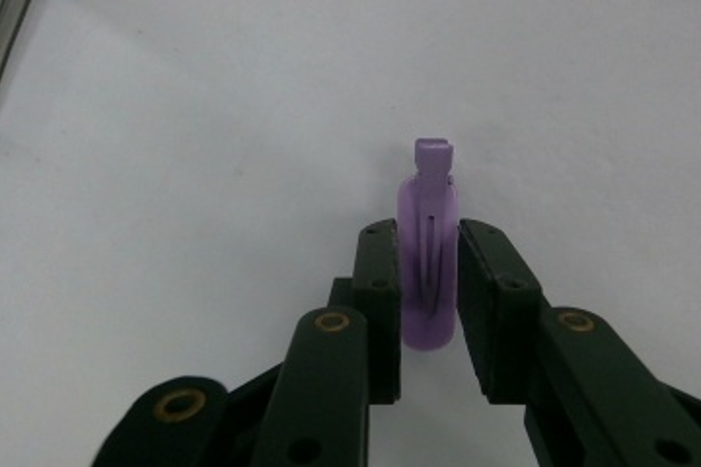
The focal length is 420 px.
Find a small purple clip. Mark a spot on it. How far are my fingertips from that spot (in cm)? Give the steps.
Where the fingertips would meet: at (428, 257), depth ≈ 11.2 cm
Small purple clip: at (431, 209), depth ≈ 8.9 cm
Ahead = object depth - fingertip depth = 8.9 - 11.2 = -2.3 cm
Right of the fingertips ≈ -0.1 cm
Down from the fingertips ≈ -1.2 cm
Distance = √(ahead² + right² + down²) = √((-2.3)² + (-0.1)² + (-1.2)²) = 2.6 cm
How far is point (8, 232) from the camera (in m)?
0.126
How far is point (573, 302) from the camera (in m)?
0.119
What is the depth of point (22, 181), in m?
0.125
